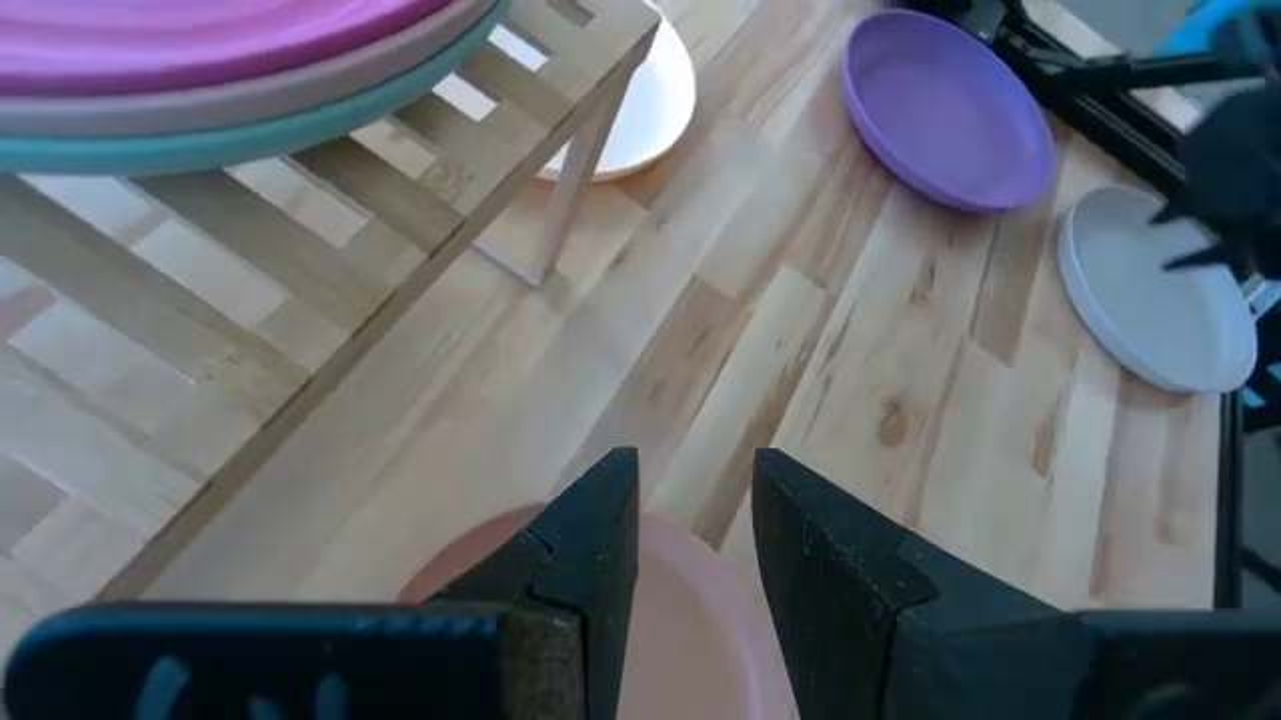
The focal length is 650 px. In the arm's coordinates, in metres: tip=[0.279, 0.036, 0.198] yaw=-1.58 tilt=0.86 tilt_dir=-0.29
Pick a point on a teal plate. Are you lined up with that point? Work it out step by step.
Teal plate: pixel (301, 123)
Where the gripper would land if lowered vertically: (520, 610)
Error right in the picture ≈ -0.081 m
Error up in the picture ≈ 0.071 m
Picture right, in the arm's axes = (cos(yaw), sin(yaw)) = (cos(-1.58), sin(-1.58)) = (-0.009, -1.000)
Picture up, in the arm's axes = (-sin(yaw), cos(yaw)) = (1.000, -0.009)
Move = error right × picture right + error up × picture up = -0.081 × (-0.009, -1.000) + 0.071 × (1.000, -0.009) = (0.072, 0.080) m
New position = tip + move = (0.279, 0.036) + (0.072, 0.080) = (0.351, 0.116) m
Distance to move = √(0.072² + 0.080²) = 0.108 m
Lined up (within 0.02 m)? 0.108 ≥ 0.02, so no
